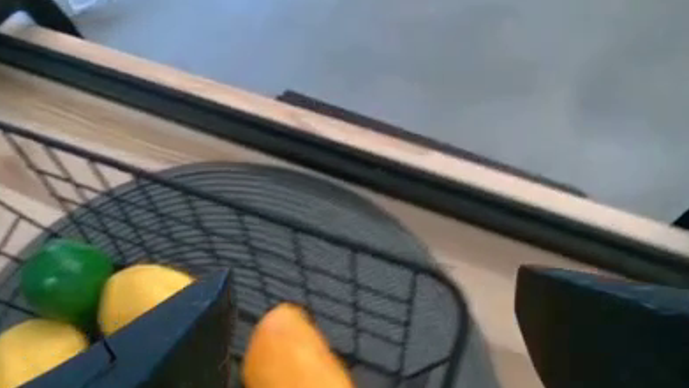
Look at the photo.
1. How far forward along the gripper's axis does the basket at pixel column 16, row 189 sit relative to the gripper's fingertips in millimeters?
Moving straight along its axis, the tool tip reaches the level of the basket after 315mm.
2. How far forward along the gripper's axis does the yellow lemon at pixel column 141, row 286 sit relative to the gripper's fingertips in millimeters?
Moving straight along its axis, the tool tip reaches the level of the yellow lemon at pixel column 141, row 286 after 201mm.
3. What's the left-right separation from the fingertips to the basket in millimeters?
The arm's lateral step to align the jaws with the basket is 250mm left.
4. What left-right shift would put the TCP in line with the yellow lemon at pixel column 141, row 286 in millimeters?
To be in line with the yellow lemon at pixel column 141, row 286, the fingertips should slide 120mm left.
